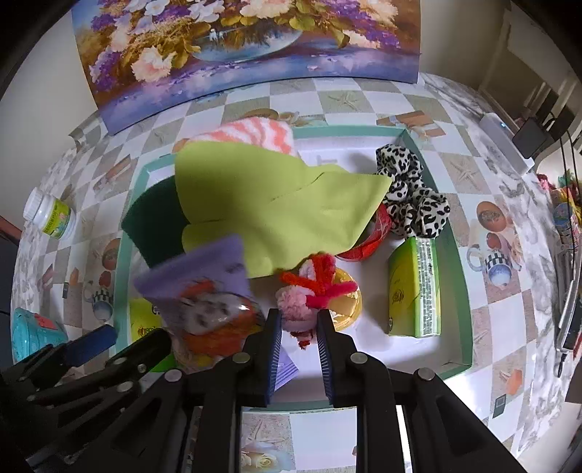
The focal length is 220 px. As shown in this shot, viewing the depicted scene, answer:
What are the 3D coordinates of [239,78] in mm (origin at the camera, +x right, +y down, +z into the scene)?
(-87, -278, 259)

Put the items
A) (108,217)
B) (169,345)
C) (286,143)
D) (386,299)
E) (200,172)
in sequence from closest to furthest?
(200,172) < (169,345) < (286,143) < (386,299) < (108,217)

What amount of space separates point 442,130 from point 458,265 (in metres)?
0.21

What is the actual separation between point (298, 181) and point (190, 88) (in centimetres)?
30.0

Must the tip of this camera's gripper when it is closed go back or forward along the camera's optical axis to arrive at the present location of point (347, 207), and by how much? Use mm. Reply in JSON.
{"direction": "forward", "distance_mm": 31}

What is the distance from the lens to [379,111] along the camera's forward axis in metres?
0.23

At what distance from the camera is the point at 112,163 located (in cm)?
25.5

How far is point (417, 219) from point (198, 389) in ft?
0.55

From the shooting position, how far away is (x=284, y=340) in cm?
16.0

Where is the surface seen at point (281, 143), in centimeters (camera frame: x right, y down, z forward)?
(-0.9, -7.8, 14.0)

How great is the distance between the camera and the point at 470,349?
0.12m

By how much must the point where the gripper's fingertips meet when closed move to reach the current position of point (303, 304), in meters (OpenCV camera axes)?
(0.003, -0.011, -0.012)

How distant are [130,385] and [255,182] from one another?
0.380 feet

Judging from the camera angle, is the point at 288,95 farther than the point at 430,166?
Yes

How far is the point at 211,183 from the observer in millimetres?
101

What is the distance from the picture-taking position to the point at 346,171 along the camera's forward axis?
0.20 metres

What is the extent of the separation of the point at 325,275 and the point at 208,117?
0.28 meters

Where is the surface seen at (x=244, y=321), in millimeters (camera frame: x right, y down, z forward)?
(-27, 34, 113)

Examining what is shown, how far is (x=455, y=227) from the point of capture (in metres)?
0.18

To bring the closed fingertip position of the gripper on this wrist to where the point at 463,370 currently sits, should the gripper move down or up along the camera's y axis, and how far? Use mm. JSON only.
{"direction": "down", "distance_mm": 48}

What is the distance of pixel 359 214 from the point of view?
0.15m

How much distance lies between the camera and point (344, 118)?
22.7 centimetres

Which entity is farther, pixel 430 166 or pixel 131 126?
pixel 131 126

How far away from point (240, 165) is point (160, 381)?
10.6 centimetres

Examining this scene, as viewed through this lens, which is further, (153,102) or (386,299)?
(153,102)

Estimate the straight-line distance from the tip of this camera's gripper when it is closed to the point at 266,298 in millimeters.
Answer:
47

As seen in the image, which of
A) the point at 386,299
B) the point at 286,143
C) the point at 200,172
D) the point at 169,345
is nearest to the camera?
the point at 200,172
